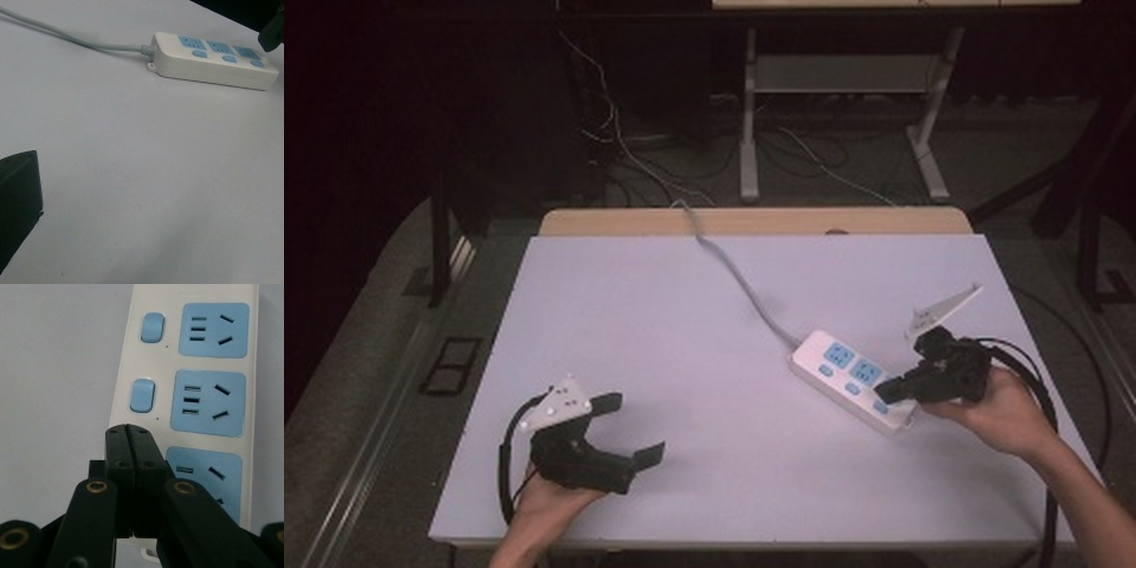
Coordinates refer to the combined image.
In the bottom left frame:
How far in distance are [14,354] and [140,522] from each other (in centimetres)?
17.2

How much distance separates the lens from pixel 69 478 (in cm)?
15.9

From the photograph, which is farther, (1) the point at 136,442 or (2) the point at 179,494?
(1) the point at 136,442

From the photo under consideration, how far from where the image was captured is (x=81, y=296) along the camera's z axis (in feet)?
0.65

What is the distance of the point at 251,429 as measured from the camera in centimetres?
13.1

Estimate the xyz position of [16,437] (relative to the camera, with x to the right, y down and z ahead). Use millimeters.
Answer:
(-87, 8, 169)

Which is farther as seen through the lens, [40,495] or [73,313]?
[73,313]

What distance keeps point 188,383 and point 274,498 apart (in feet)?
0.25

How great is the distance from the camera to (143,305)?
155 mm

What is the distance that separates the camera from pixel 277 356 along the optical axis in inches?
6.77

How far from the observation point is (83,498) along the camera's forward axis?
61 millimetres

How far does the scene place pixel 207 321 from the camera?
14.8 cm

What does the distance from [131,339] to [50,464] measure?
0.09m

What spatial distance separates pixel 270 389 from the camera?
16.7 cm

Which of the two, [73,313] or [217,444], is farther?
[73,313]

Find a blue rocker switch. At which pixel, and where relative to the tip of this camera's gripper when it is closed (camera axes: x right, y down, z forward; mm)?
[142,395], offset (10, -22, 26)

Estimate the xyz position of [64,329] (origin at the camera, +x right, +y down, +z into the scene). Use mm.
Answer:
(-59, -74, 190)

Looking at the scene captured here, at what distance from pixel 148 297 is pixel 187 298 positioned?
0.89 inches
